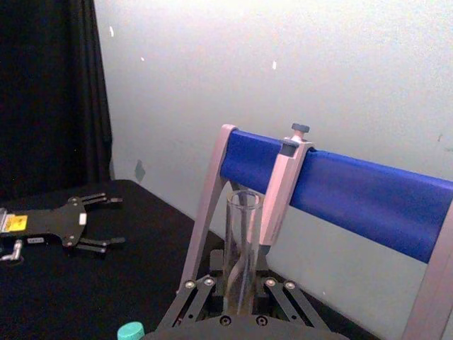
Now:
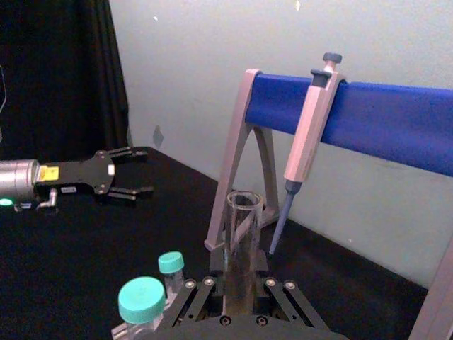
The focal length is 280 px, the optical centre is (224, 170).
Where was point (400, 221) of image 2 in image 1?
[370, 278]
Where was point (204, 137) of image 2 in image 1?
[184, 176]
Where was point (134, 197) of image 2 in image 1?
[103, 250]
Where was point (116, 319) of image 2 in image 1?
out of view
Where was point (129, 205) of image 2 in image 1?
[99, 257]
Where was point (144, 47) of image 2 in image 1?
[130, 84]
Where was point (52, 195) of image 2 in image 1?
[17, 247]
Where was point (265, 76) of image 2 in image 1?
[240, 133]
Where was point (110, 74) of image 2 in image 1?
[95, 106]
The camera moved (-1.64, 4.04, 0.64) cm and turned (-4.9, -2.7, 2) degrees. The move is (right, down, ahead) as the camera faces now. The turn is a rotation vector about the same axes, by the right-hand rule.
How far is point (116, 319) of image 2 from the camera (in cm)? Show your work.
Match in image 1: out of view, so can't triangulate
Depth by eye: about 32.4 cm
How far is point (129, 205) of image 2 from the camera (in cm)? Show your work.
Match in image 1: (99, 257)
Lens distortion: small
Without the rotation = (99, 257) rotated by (4.9, 2.7, -2) degrees = (120, 234)
Parallax in y = 234 - 205 = 29 px
Pixels from centre = 234 - 170 = 64 px
Depth = (focal length * move down - pixels from centre * move ahead) / parallax = (280 * 4.04 - 64 * 0.64) / 29 = (1131.2 - 40.96) / 29 = 1090.24 / 29 = 37.6 cm
